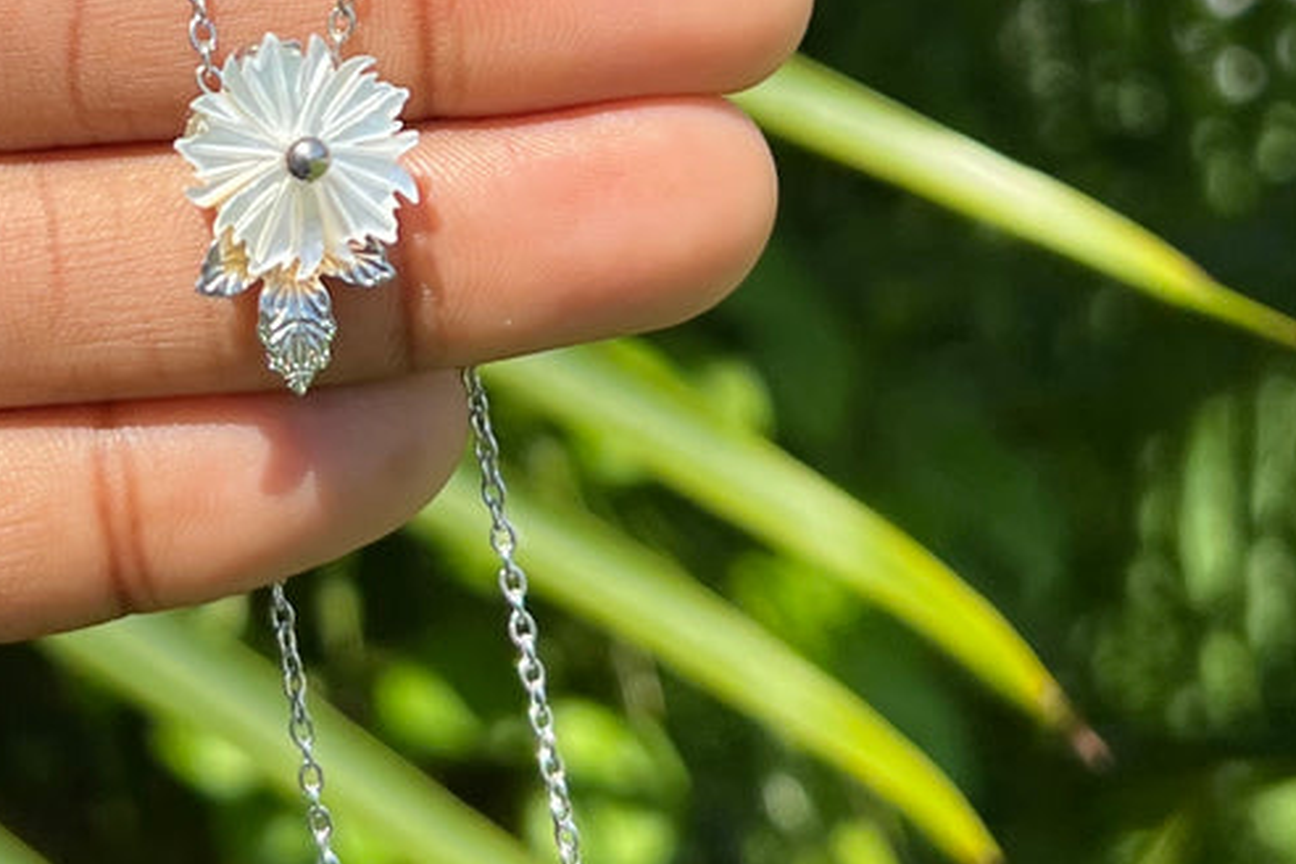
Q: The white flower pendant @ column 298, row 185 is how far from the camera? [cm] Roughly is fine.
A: 23 centimeters
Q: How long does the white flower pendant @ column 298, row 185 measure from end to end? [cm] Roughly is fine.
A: 2 centimeters
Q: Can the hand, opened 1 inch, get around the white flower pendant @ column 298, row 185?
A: Yep
